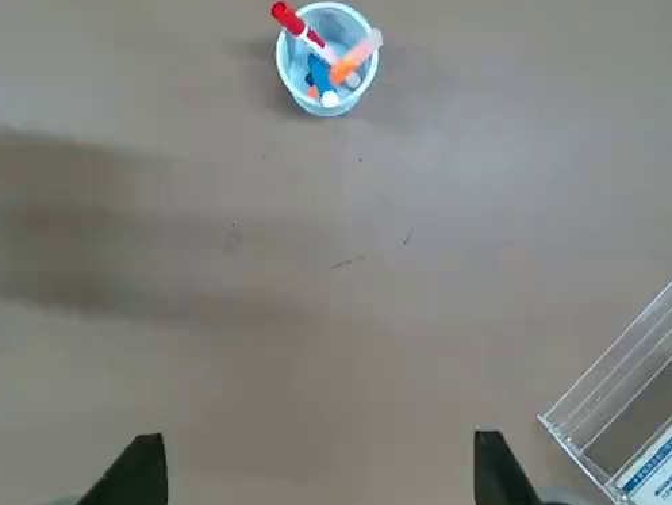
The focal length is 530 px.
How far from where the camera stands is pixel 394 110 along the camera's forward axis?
564 mm

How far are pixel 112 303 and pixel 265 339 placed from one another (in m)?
0.176

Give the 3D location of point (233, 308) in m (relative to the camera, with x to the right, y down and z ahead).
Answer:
(-0.115, 0.062, 0.594)

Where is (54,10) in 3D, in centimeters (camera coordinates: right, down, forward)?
(-29.6, -25.5, 55.7)

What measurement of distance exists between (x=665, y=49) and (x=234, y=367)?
23.31 inches

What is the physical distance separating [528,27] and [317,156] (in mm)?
265

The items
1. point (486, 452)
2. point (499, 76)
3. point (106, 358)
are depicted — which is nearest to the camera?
point (486, 452)

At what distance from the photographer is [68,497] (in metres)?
0.625

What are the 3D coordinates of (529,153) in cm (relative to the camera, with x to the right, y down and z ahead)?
(21.3, -10.9, 56.8)

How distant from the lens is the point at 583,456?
1.976ft

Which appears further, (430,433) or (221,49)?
(430,433)

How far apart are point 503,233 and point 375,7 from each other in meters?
0.281

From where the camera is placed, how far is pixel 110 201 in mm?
581

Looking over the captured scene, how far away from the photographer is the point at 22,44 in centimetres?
56.2

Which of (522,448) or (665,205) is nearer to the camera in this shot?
(665,205)

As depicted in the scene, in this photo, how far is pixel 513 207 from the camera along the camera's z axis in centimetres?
57.6

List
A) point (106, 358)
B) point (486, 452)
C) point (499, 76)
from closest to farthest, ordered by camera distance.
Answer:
1. point (486, 452)
2. point (499, 76)
3. point (106, 358)

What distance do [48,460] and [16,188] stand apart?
316 millimetres

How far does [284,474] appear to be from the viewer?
0.618m

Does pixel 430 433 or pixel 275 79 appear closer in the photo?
pixel 275 79

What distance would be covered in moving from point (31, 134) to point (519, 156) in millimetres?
532

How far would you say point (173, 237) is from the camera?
1.919ft

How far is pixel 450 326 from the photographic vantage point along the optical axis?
0.594 m
